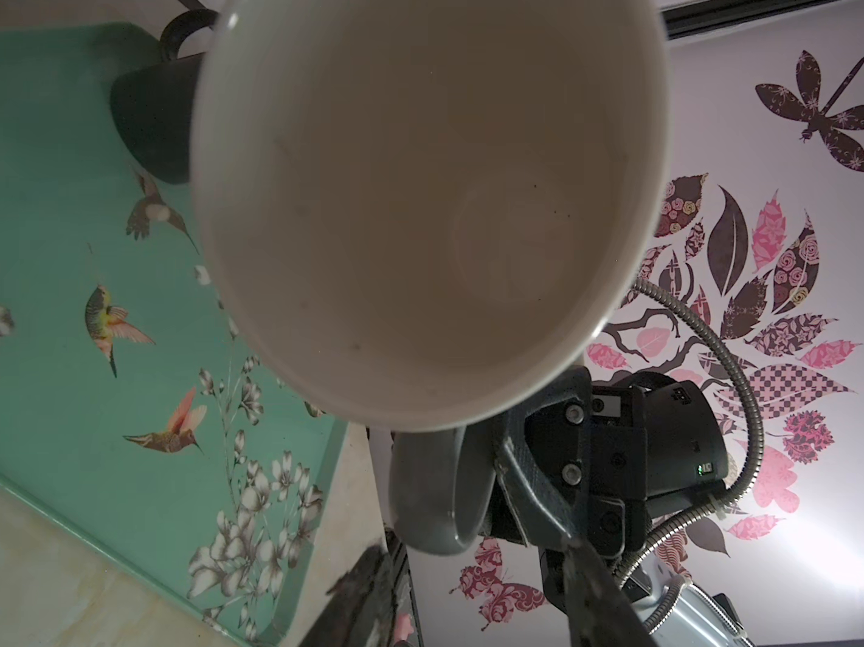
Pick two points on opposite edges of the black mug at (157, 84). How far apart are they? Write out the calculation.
True size ~ 11.7 cm
Edges: (143, 167), (169, 23)
Size in pixels = sqrt((169 - 143)**2 + (167 - 23)**2) = 146 px
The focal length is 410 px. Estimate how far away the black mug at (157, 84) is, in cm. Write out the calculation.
Depth = focal length * true size / size in pixels = 410 * 11.7 / 146 = 32.9 cm
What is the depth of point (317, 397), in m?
0.066
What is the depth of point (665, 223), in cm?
68.4
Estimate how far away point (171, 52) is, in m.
0.338
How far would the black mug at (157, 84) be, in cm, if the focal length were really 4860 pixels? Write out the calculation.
Depth = focal length * true size / size in pixels = 4860 * 11.7 / 146 = 389.5 cm
